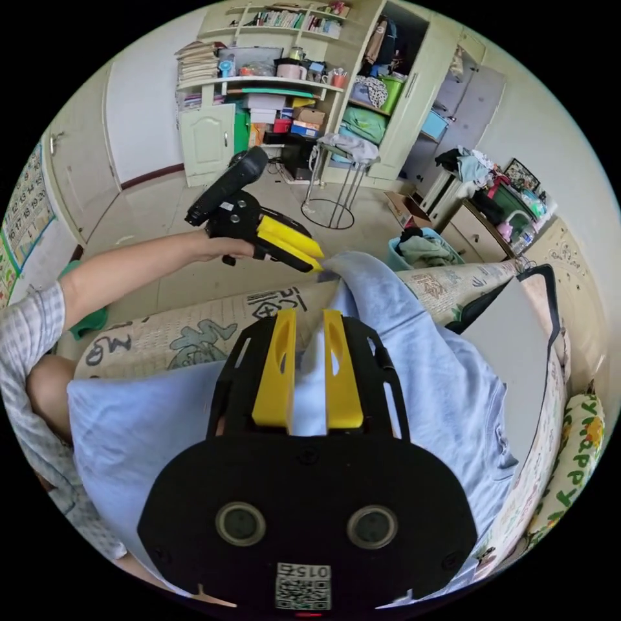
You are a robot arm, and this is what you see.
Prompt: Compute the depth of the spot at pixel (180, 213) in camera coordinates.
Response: approx. 99.4 cm

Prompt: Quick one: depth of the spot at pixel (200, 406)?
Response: approx. 13.1 cm

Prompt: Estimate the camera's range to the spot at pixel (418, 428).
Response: approx. 16.0 cm

